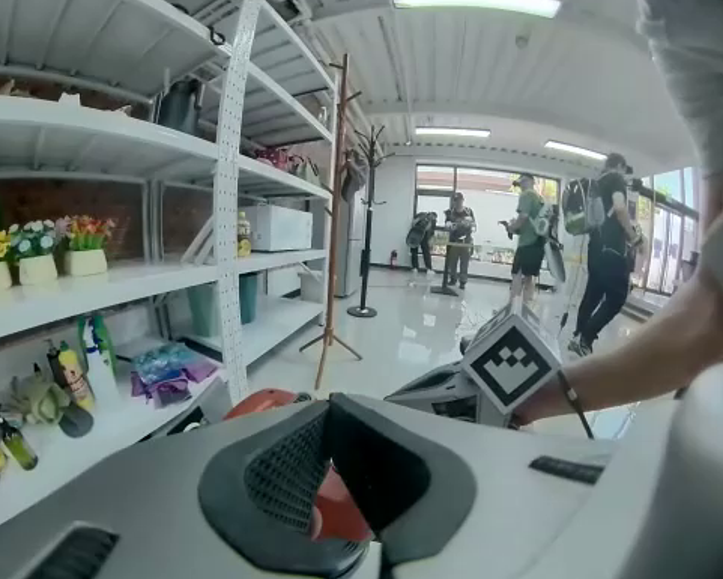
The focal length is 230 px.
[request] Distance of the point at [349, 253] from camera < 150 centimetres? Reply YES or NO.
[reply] NO.
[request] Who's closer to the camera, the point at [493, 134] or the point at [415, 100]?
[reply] The point at [415, 100].
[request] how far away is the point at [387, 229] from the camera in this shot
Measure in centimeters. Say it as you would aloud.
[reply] Five hundred fifteen centimetres.
